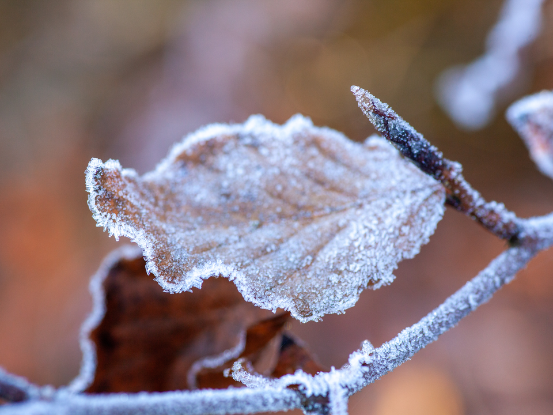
- how long is the brown twig seen at x=438, y=168
(in cm)
- approximately 2.8 centimeters
- Which is at less depth: the brown twig seen at x=438, y=168 or the background leaf seen at x=180, y=334?
- the brown twig
- What is the true 3D distance from the background leaf seen at x=180, y=334 to the brown twig seen at x=438, y=168, in cm?
- approximately 5.9 centimeters
